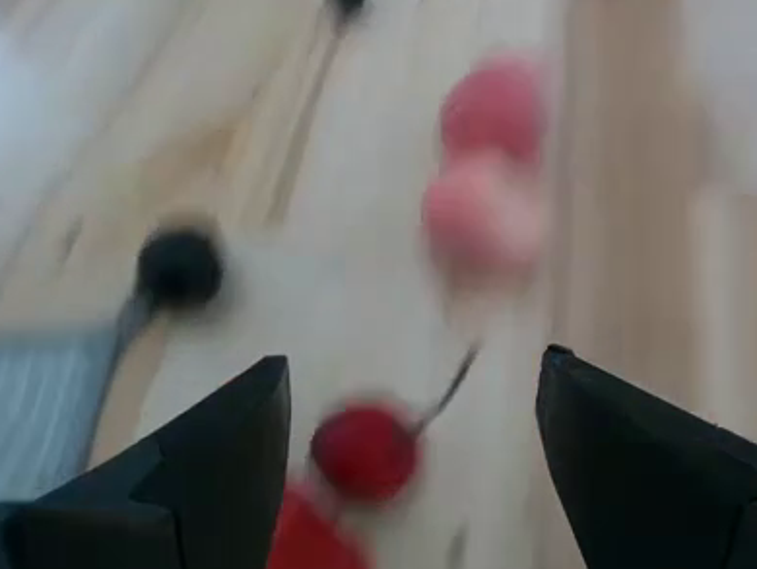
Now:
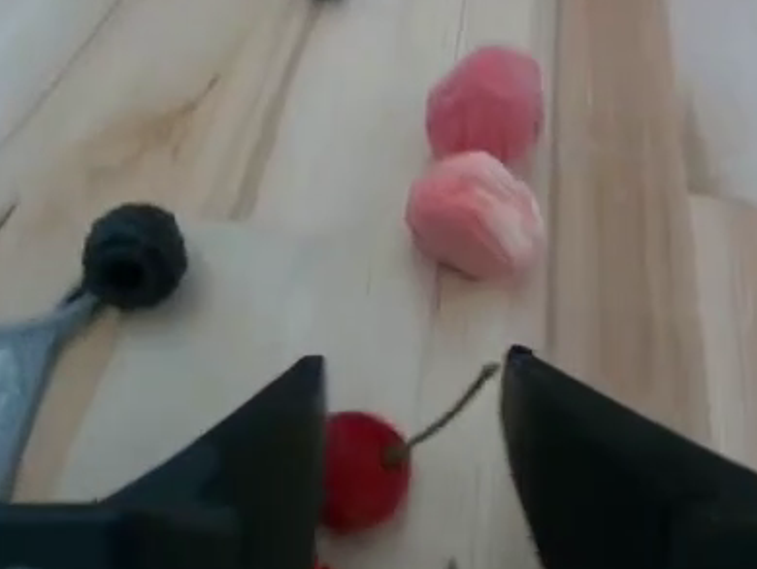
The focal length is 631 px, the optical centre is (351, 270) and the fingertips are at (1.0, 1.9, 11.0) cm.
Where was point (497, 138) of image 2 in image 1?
[506, 145]
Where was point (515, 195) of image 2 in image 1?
[522, 197]
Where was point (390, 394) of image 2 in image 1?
[406, 385]
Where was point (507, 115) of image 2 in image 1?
[515, 122]
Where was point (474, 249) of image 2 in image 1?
[483, 250]
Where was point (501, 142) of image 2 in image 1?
[509, 148]
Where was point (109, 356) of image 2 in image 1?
[162, 354]
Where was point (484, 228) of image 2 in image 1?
[492, 230]
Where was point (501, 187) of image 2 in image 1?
[509, 191]
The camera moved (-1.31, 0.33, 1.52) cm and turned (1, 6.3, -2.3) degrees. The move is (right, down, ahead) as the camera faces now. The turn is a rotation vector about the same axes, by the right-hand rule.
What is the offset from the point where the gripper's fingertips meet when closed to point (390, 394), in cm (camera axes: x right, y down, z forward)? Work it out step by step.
Same point in image 1: (406, 385)
Lens distortion: small
Corrected for the turn = (406, 385) rotated by (-1, -6.3, 2.3) degrees = (332, 397)
Parallax in x = 332 - 390 = -58 px
Pixels from centre = 332 - 351 = -19 px
Depth = (focal length * move right - pixels from centre * move ahead) / parallax = (631 * (-1.31) - (-19) * 1.52) / (-58) = (-826.61 - (-28.88)) / (-58) = -797.73 / (-58) = 13.8 cm
Right of the camera = (x - centre x) * depth / focal length = (390 - 351) * 13.8 / 631 = 0.9 cm
Down from the camera = (y - centre y) * depth / focal length = (394 - 270) * 13.8 / 631 = 2.7 cm
Offset = (right, down, depth) - fingertips = (0.9, 2.7, 13.8) - (1.0, 1.9, 11.0) = (-0.1, 0.8, 2.8) cm
Is that point where the fingertips would close? no
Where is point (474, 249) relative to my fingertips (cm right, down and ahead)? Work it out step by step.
Same point in image 1: (483, 250)
Lens distortion: small
Corrected for the turn = (483, 250) rotated by (-1, -6.3, 2.3) degrees = (412, 265)
Parallax in x = 412 - 474 = -62 px
Pixels from centre = 412 - 351 = 61 px
Depth = (focal length * move right - pixels from centre * move ahead) / parallax = (631 * (-1.31) - 61 * 1.52) / (-62) = (-826.61 - 92.72) / (-62) = -919.33 / (-62) = 14.8 cm
Right of the camera = (x - centre x) * depth / focal length = (474 - 351) * 14.8 / 631 = 2.9 cm
Down from the camera = (y - centre y) * depth / focal length = (249 - 270) * 14.8 / 631 = -0.5 cm
Offset = (right, down, depth) - fingertips = (2.9, -0.5, 14.8) - (1.0, 1.9, 11.0) = (1.9, -2.4, 3.8) cm
Is that point where the fingertips would close? no
